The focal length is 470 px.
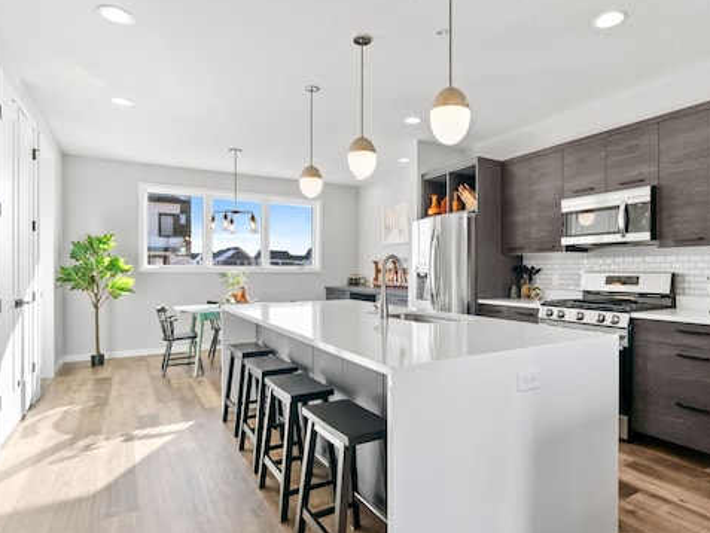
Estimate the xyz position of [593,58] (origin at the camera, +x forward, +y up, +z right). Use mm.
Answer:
(3071, 1426, 1638)

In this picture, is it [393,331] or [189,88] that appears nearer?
[393,331]

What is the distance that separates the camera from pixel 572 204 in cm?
386

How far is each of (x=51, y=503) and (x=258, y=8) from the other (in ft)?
9.25

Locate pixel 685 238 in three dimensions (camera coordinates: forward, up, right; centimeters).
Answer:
(307, 19, 230)

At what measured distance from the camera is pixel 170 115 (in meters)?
4.55

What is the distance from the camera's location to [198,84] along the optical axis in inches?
149

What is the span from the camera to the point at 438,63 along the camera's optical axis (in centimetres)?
323

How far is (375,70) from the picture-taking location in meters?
3.40

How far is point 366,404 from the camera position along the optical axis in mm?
2322

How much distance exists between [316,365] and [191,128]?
319cm

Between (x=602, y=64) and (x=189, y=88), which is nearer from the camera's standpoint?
(x=602, y=64)

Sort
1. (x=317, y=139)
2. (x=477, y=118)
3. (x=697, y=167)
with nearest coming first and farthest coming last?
(x=697, y=167), (x=477, y=118), (x=317, y=139)

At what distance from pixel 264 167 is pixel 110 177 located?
1.93 metres

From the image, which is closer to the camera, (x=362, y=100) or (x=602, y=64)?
(x=602, y=64)

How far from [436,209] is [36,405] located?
4.12 m

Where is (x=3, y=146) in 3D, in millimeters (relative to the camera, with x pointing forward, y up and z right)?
(3354, 801, -2322)

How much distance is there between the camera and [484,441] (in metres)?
1.62

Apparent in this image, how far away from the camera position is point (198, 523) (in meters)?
2.30

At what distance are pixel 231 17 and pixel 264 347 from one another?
2194 millimetres

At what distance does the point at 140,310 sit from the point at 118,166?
192cm

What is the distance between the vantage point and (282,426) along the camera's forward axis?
10.2 feet

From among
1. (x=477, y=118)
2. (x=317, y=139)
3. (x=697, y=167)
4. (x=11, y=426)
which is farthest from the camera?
(x=317, y=139)
